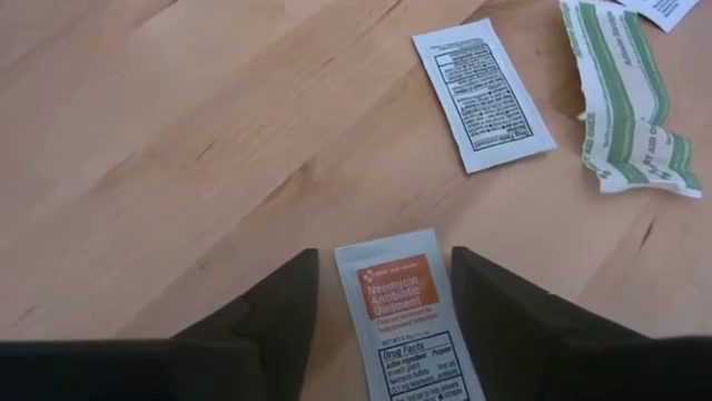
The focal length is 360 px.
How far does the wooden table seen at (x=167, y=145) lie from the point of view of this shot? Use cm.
Approx. 12.2 cm.
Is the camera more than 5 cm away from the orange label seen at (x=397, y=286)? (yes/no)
Yes.
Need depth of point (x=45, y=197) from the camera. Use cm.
Approx. 11.7 cm.
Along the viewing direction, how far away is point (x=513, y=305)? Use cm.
Approx. 7.3 cm.
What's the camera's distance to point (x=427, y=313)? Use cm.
Approx. 10.7 cm.
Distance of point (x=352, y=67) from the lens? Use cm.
Approx. 13.2 cm.
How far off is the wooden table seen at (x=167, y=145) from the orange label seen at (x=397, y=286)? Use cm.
Approx. 9.0 cm.
